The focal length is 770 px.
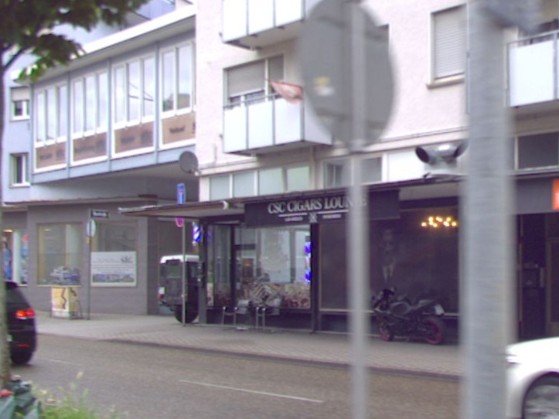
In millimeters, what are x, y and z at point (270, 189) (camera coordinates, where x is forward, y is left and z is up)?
(20987, 173, 510)

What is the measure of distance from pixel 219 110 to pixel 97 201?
10026 mm

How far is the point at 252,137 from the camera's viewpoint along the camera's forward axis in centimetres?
1969

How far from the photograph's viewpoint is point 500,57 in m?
2.65

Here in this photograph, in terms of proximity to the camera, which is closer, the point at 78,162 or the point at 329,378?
the point at 329,378

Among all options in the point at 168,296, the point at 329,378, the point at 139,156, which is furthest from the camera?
the point at 139,156

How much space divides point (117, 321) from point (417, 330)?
1490 cm

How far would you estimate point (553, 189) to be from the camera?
1199 centimetres

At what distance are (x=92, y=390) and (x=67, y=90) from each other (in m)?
21.5

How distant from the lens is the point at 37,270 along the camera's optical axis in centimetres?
3221

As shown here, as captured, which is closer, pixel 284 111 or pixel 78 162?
pixel 284 111

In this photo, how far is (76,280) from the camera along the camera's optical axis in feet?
102

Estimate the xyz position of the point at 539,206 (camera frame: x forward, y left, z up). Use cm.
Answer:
(1214, -424, 8)

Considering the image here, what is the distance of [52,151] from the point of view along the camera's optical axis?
1244 inches

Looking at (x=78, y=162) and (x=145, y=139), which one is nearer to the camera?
(x=145, y=139)

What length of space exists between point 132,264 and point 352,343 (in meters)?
14.3

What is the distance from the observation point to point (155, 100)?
26253 millimetres

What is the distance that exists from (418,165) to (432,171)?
43 centimetres

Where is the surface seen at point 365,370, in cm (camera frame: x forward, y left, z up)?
(1320, -148, -271)

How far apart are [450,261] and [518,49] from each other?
1399 cm

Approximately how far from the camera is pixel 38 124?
32632 mm

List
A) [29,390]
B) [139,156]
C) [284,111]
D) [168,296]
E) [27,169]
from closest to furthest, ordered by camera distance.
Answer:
[29,390] < [284,111] < [168,296] < [139,156] < [27,169]

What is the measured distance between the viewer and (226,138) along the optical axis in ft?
67.4
